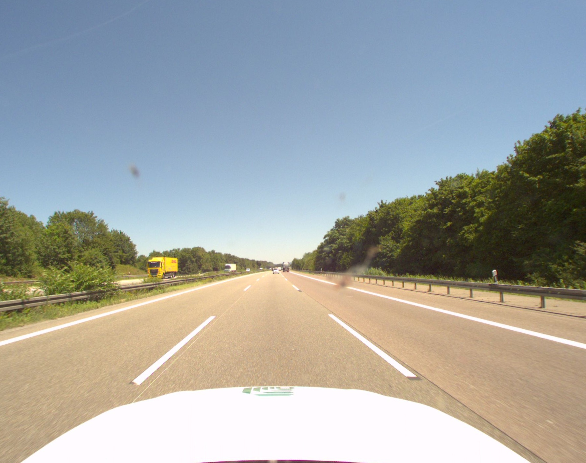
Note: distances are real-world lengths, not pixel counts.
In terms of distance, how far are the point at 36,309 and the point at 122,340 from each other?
6132mm

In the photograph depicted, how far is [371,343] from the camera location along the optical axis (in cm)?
636

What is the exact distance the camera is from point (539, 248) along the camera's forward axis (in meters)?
23.2

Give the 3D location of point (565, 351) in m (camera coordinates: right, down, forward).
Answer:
(4.73, 2.10, 5.91)

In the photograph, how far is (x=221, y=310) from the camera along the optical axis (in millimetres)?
11337

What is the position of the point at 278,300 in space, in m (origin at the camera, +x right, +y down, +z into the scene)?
(-0.74, 3.26, 15.02)

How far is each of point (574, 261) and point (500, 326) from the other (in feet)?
51.6

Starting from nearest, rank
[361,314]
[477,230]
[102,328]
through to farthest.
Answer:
1. [102,328]
2. [361,314]
3. [477,230]

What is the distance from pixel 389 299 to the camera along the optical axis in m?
15.3

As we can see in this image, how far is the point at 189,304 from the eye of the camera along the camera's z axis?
1323 cm

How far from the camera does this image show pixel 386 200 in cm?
6120

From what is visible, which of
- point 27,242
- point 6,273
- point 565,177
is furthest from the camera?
point 27,242

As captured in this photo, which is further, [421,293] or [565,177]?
[565,177]

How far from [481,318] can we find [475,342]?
11.8 ft

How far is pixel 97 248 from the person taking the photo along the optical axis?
57.5 metres

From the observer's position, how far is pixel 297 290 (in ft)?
69.8

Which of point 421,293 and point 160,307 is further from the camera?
point 421,293

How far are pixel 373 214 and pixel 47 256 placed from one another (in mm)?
53164

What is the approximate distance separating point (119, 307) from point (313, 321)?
8.52 metres

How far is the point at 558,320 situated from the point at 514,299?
19.1ft

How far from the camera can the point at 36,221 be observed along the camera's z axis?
44858 mm

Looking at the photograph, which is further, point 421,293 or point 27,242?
point 27,242

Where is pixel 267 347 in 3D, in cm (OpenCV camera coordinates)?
(-51, 222, 598)
